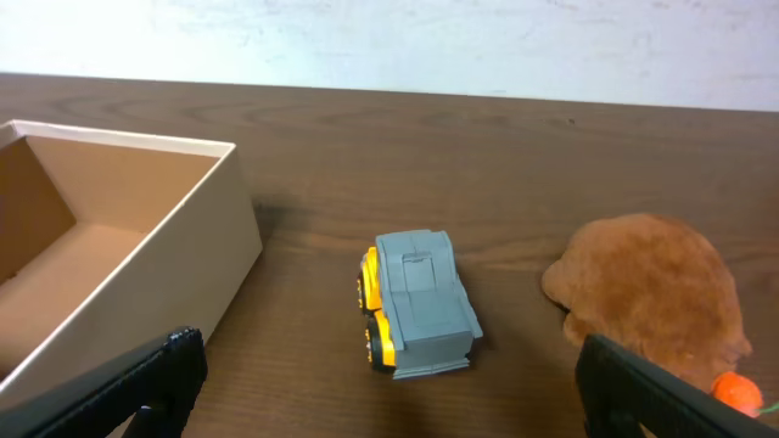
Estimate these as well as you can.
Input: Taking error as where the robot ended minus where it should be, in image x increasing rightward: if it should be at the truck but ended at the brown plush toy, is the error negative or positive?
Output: Positive.
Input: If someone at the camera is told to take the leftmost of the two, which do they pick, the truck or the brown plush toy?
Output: The truck.
